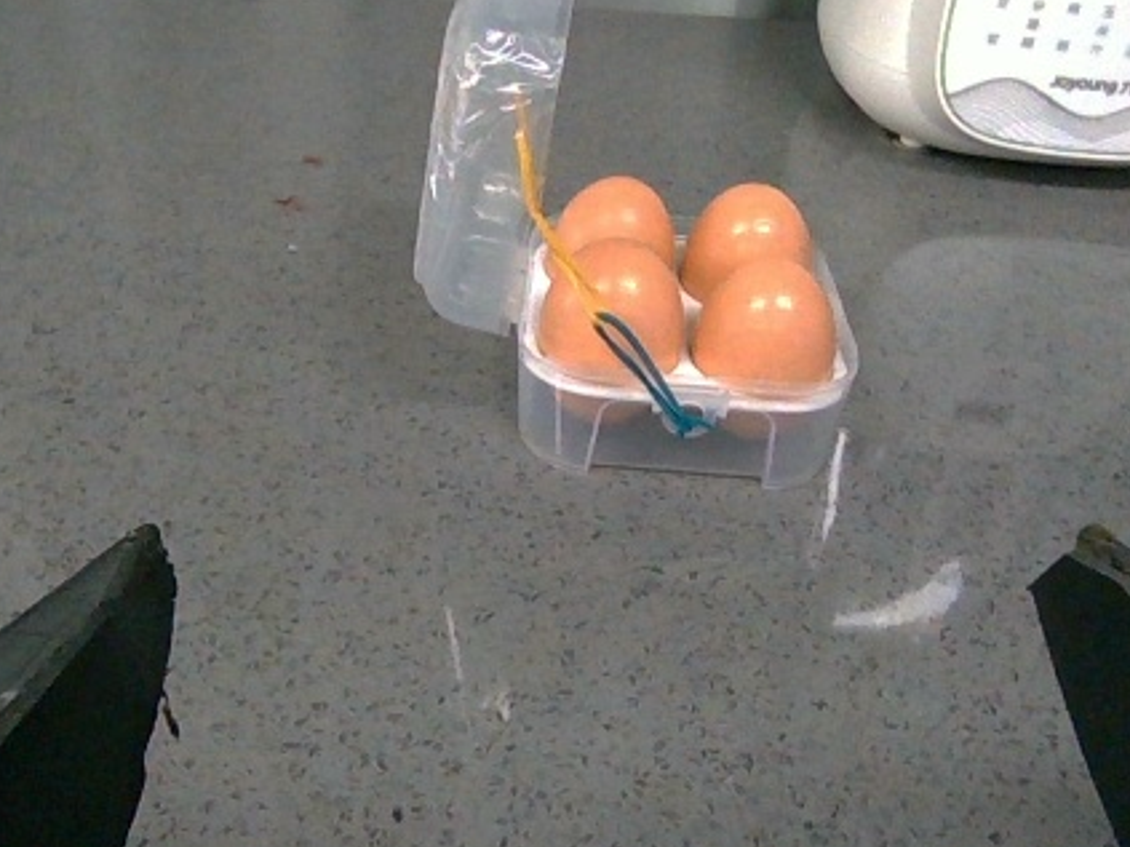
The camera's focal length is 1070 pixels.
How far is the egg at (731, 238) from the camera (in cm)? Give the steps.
Actual size ≈ 3.8 cm
Endpoints: (684, 254), (801, 216)
Size in pixels = √((801 - 684)² + (254 - 216)²) = 123 px
Distance = focal length × actual size / size in pixels = 1070 × 3.8 / 123 = 33.1 cm
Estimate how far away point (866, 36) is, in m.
0.524
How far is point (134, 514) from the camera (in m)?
0.288
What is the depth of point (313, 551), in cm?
28.0
